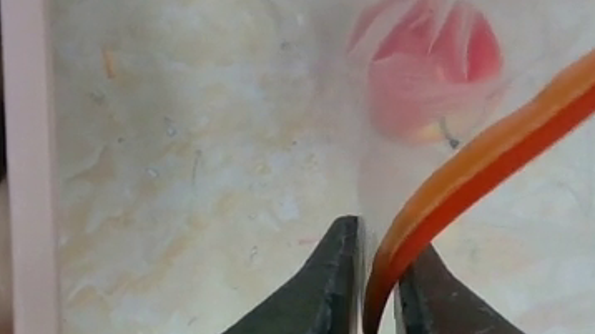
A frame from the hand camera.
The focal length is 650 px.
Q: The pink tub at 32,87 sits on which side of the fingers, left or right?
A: Left.
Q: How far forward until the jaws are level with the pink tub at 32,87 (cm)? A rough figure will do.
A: 5 centimetres.
